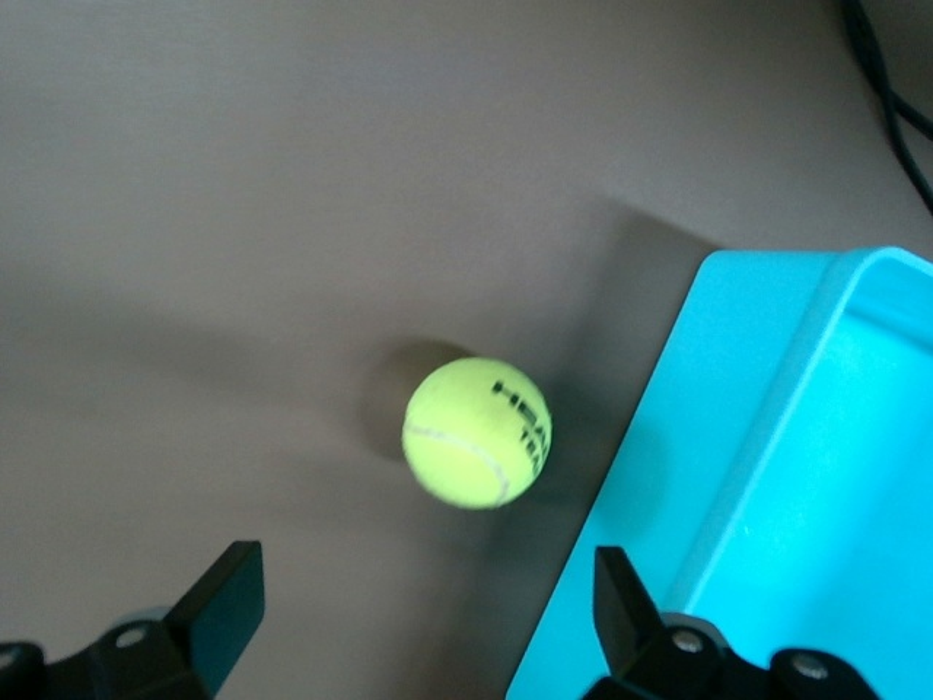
Operator: In the left-right direction, how far is the blue bin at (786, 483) from the fingers?
(A) right: 22 cm
(B) left: 22 cm
Robot: (A)
Operator: Looking down the gripper's axis, how far ahead of the tips is the blue bin?
(A) 8 cm
(B) 31 cm
(C) 19 cm
(D) 12 cm
Robot: (C)
Operator: Should the TCP slide left or right to align with the tennis ball?
(A) right
(B) left
Robot: (A)
